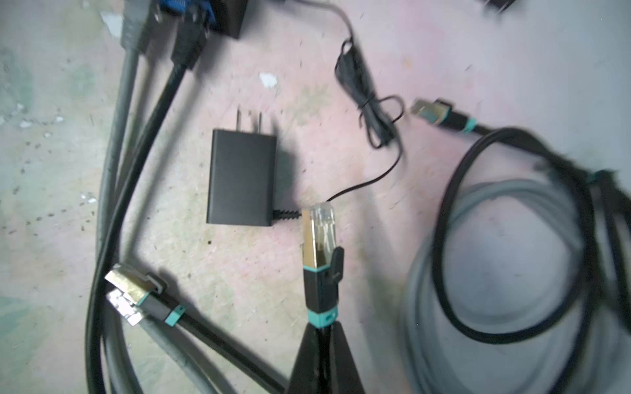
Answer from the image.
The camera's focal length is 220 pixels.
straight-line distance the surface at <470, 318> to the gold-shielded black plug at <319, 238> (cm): 16.1
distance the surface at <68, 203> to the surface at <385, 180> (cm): 19.8
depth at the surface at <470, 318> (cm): 17.0
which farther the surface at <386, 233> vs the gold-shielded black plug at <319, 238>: surface at <386, 233>
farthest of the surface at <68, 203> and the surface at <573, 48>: surface at <573, 48>
